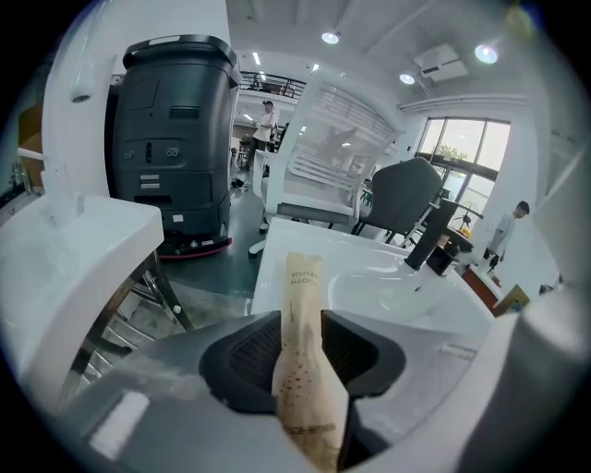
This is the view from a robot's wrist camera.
**How much extra distance from the camera does the spot at (227, 151) have compared with the spot at (326, 178)? Answer in cm.**
10.2

**Give me the depth of the spot at (426, 265). Answer in cm.**
31.6

**How far do you reckon the spot at (326, 178) is from the spot at (366, 312)? Answer in cm.**
52.9

**Check whether the distance from the camera to the spot at (196, 309) exceeds 20 cm. Return a boolean.**
True

**Am I right that the spot at (199, 132) is closer to the camera than the spot at (366, 312), or not? Return a boolean.**
False

**Quick one: depth of the spot at (391, 165)? Answer in cm.**
52.1

